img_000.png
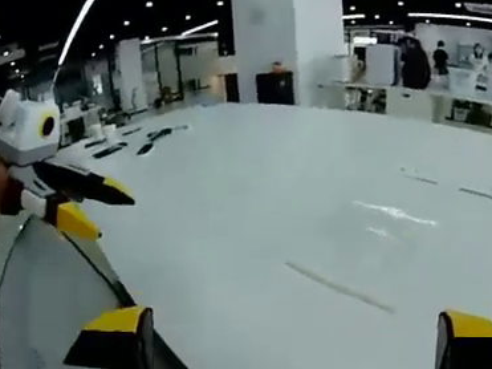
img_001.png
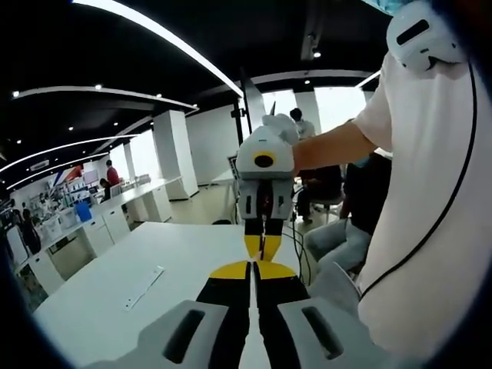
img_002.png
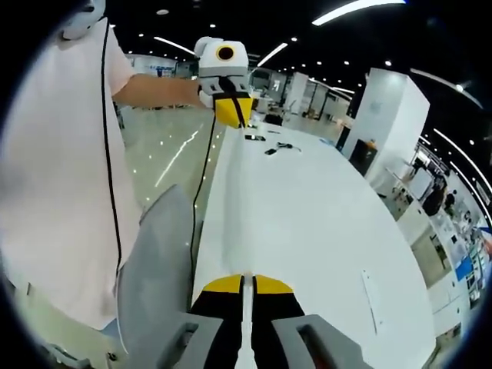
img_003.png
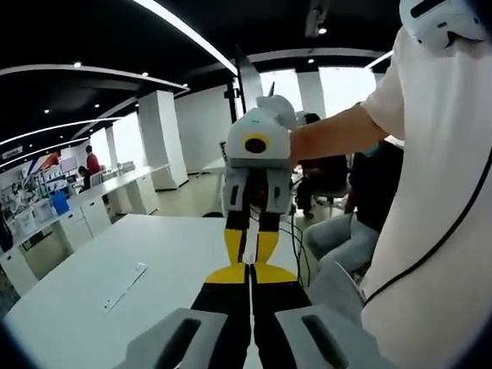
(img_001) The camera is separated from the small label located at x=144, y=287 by 0.47 m.
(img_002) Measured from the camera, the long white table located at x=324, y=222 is 0.63 m away.
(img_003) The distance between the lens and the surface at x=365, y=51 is 2.50 m.
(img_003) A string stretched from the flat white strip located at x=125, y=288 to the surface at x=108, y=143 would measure 6.42 m.
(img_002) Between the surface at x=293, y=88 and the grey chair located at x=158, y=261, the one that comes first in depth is the grey chair located at x=158, y=261.
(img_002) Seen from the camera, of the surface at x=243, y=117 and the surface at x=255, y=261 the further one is the surface at x=255, y=261.
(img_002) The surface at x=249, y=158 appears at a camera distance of 0.92 m.
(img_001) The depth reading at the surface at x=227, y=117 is 4.68 m.
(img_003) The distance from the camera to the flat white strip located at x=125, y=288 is 0.48 m.
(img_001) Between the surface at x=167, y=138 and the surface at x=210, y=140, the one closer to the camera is the surface at x=167, y=138.
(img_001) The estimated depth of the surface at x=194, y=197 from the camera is 4.39 m.
